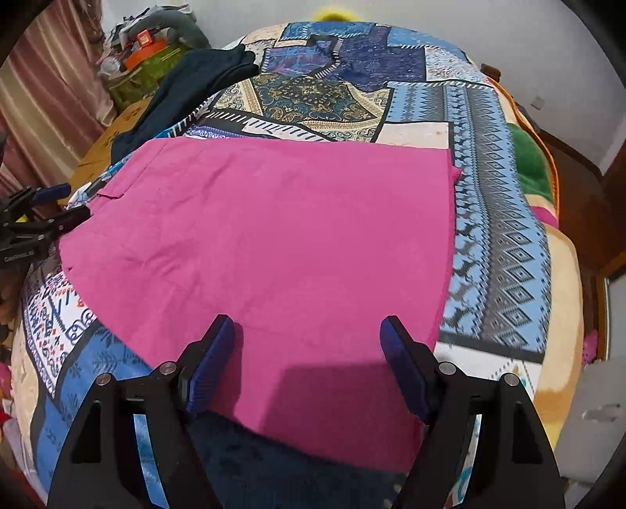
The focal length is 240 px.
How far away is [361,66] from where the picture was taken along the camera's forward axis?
14.35 inches

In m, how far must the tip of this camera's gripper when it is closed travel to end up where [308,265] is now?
0.034

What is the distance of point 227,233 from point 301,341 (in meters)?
0.085

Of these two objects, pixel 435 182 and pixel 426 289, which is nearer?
pixel 426 289

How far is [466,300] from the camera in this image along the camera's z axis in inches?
4.65

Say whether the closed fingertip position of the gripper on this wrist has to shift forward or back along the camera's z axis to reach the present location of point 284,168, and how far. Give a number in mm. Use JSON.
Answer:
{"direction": "forward", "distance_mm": 57}

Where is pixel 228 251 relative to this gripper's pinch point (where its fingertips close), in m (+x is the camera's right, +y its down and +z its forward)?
(-0.048, -0.042, 0.015)

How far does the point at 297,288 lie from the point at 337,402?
0.205 feet

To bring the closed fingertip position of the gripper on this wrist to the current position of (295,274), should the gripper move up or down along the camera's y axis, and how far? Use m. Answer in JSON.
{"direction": "up", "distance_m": 0.028}

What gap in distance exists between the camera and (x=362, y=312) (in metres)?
0.120

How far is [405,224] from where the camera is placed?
0.146 meters

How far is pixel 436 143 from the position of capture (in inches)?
8.84

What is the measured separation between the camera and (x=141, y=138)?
308 millimetres

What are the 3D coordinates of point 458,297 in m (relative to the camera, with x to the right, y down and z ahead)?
(0.091, 0.022, 0.121)

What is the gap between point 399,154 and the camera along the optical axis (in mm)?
190

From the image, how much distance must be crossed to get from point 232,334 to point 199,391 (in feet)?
0.134

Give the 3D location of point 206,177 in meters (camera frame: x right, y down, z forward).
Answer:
(-0.086, -0.072, 0.189)

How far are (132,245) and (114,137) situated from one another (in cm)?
77.2

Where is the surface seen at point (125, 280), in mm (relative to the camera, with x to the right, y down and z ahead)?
(-114, 13, 122)

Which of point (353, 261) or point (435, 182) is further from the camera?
point (435, 182)

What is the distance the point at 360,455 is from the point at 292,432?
0.033 metres

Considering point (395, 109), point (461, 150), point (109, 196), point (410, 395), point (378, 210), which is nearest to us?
point (410, 395)

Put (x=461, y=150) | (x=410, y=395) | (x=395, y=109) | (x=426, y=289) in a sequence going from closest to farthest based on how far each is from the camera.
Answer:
(x=410, y=395) → (x=426, y=289) → (x=461, y=150) → (x=395, y=109)

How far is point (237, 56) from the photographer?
13.28 inches

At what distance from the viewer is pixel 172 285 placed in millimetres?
127

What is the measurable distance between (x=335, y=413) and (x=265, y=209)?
0.131 metres
